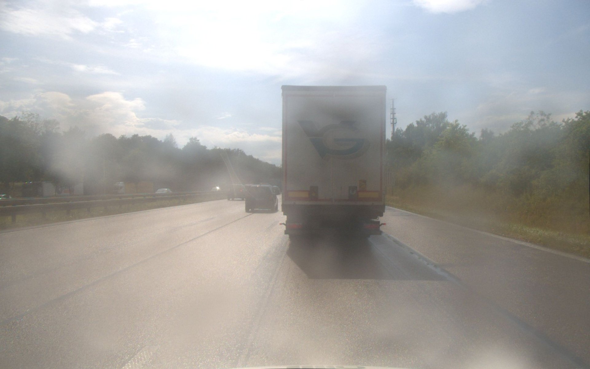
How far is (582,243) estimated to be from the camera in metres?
12.5

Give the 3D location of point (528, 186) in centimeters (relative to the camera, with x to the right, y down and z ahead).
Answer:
(1513, 31, 3281)

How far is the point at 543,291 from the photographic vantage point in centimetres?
729

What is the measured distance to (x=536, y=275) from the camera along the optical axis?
8499mm

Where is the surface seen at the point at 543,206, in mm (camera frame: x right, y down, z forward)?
(13432, 1290, 27328)

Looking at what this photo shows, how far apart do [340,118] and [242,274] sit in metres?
5.03

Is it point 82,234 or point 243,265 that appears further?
point 82,234

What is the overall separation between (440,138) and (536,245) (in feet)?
160

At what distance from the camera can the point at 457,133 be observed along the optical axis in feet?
197

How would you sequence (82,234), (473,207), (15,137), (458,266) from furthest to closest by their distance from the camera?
1. (15,137)
2. (473,207)
3. (82,234)
4. (458,266)

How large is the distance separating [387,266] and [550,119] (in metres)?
29.5

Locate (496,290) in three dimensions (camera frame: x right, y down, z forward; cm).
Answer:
(291, 154, 736)

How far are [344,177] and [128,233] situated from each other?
737cm

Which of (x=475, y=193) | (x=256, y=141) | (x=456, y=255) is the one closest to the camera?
(x=456, y=255)

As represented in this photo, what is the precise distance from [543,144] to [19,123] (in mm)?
65801

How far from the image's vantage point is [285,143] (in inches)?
480

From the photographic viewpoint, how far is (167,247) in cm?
1183

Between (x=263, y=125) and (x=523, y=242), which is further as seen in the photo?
(x=523, y=242)

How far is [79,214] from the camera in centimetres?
2204

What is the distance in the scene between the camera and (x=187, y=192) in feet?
138

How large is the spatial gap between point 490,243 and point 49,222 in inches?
624

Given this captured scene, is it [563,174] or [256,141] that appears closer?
[256,141]

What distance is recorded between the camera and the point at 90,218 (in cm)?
2202
